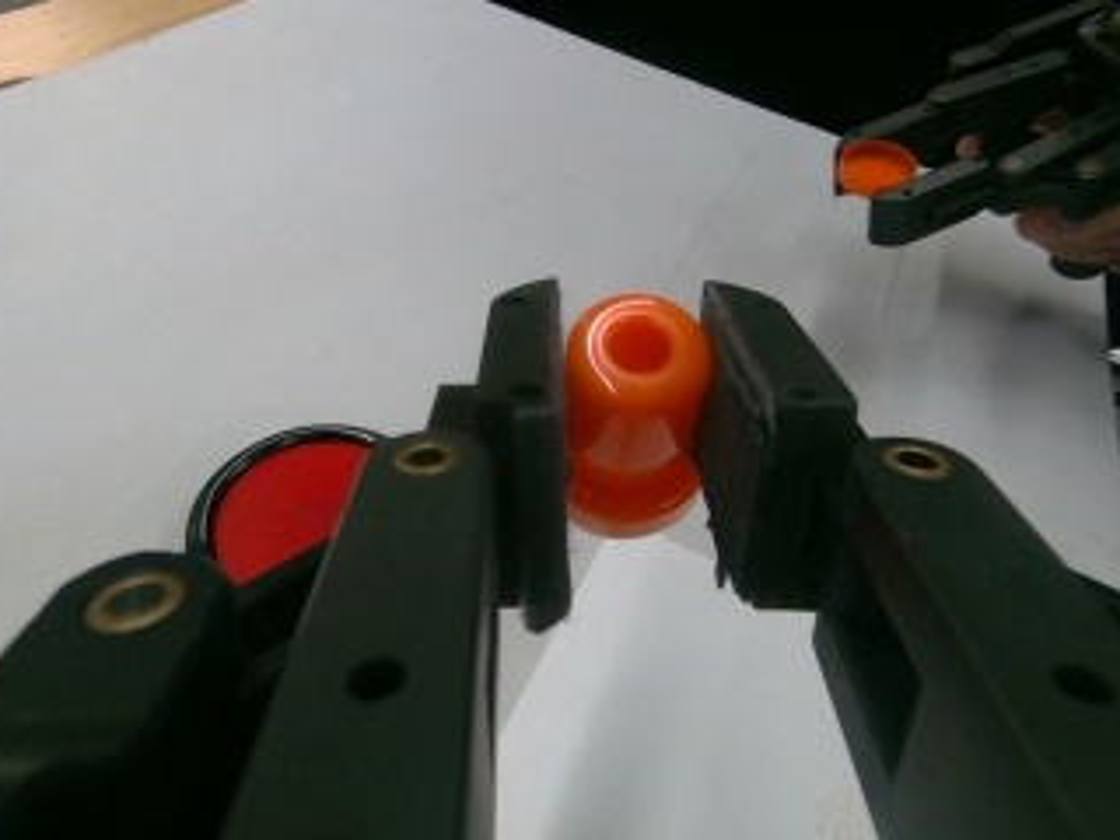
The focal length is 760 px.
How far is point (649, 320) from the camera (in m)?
0.097
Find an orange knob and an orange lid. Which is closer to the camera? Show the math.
Orange knob: pixel (635, 341), depth ≈ 9.8 cm
Orange lid: pixel (873, 169), depth ≈ 27.5 cm
Compare the depths: 9.8 < 27.5
Closer to the camera: orange knob
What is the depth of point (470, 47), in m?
0.444
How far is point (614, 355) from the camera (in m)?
0.097
